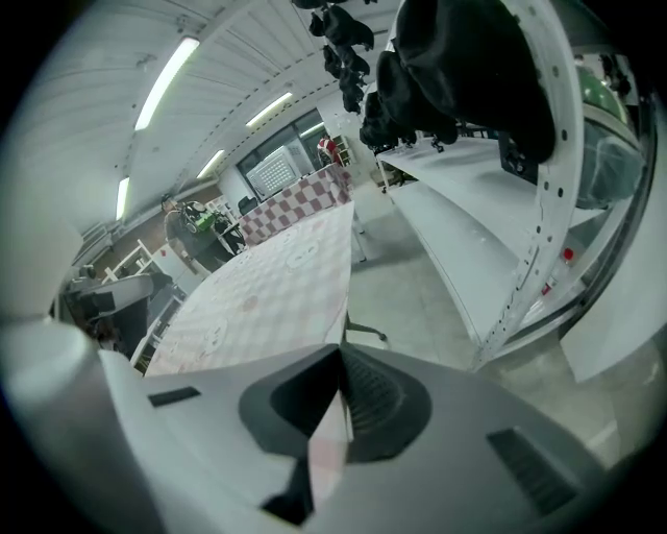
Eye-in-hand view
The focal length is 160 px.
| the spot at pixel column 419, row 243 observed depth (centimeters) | 118.3 |
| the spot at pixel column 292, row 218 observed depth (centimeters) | 109.7 |
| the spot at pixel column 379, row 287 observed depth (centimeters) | 104.1 |
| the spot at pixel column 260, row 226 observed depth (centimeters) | 116.2 |
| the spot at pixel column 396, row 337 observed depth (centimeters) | 74.2 |
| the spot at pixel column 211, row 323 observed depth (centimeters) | 27.5 |
